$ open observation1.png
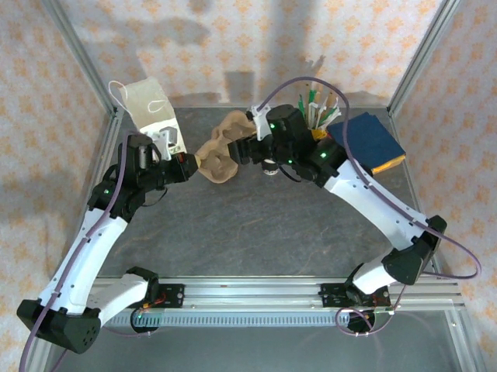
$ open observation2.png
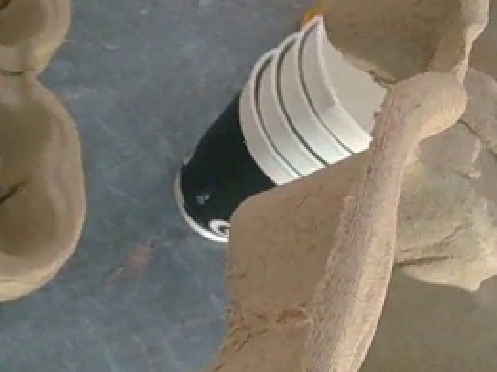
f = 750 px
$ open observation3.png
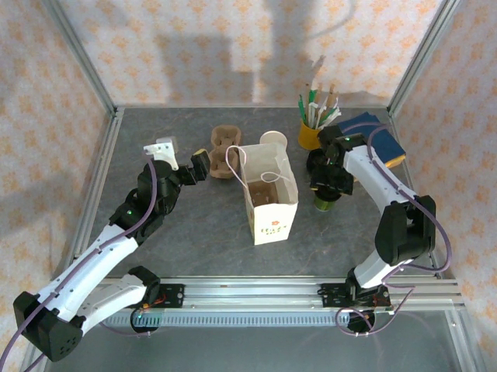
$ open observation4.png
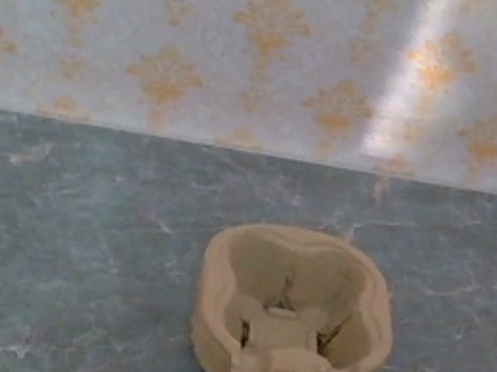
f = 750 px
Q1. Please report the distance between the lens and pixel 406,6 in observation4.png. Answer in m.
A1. 0.571

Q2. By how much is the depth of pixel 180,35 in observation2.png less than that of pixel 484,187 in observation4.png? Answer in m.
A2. 0.151

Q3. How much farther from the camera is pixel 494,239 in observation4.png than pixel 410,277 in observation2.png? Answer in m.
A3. 0.437

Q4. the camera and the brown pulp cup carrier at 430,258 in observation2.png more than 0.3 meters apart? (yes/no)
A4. No.

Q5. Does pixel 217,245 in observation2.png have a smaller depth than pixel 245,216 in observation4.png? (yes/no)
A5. Yes.

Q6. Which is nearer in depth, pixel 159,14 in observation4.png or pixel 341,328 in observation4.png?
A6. pixel 341,328 in observation4.png

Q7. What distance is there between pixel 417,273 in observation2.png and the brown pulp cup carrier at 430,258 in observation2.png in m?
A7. 0.006

